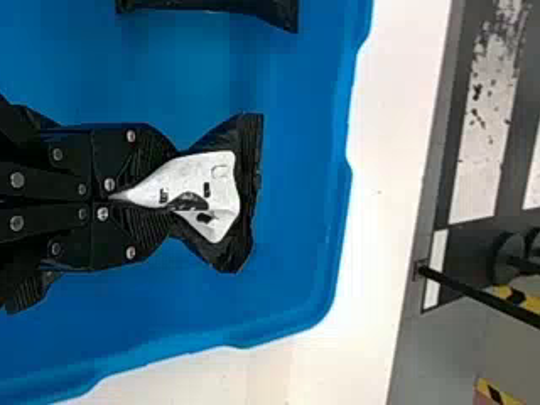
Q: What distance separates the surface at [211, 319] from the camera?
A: Approx. 0.24 m.
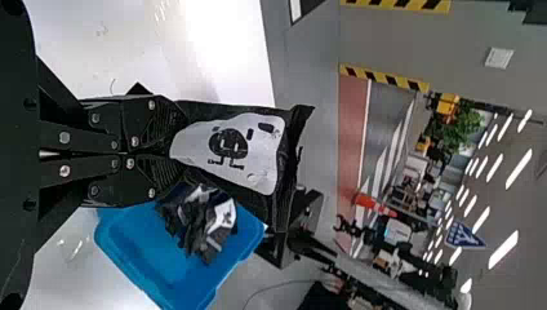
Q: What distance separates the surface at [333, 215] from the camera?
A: Approx. 4.30 m.
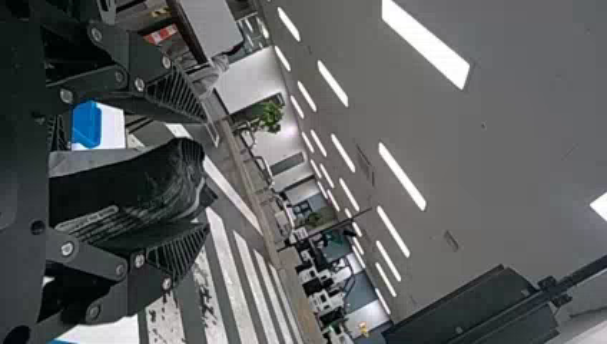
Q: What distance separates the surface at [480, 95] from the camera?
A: Approx. 2.49 m.
